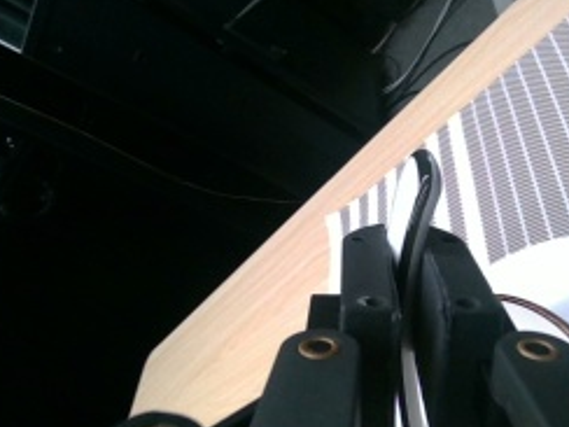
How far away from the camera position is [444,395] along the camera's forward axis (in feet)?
0.246

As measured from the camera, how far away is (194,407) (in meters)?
0.544

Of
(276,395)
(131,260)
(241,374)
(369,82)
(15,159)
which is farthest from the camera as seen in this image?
(369,82)

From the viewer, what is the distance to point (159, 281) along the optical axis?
1.567 meters

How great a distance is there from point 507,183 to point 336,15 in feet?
6.539

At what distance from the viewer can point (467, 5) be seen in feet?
5.627

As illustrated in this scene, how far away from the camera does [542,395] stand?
0.185 feet

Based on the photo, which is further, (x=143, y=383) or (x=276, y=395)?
(x=143, y=383)

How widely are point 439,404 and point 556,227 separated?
7.48 inches

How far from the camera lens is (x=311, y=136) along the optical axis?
162.8 centimetres

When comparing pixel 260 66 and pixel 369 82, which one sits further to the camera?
pixel 369 82

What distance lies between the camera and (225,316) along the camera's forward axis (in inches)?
23.05

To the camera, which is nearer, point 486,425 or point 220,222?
point 486,425

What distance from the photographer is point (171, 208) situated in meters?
1.631

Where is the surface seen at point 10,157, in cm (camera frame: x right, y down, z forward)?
(-70.2, -14.4, 141.1)

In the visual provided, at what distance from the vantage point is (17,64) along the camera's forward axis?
140.6cm

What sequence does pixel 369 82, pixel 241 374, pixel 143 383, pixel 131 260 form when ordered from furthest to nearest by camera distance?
pixel 369 82 → pixel 131 260 → pixel 143 383 → pixel 241 374

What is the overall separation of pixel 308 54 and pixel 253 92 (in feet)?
0.776

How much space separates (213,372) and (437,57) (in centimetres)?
152.4

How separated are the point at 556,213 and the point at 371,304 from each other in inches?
7.65

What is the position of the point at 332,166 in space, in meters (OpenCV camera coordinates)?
(0.164, -0.155, 1.689)

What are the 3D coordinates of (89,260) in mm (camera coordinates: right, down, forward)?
(-531, 130, 1472)

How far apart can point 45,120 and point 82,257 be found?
14.96 inches
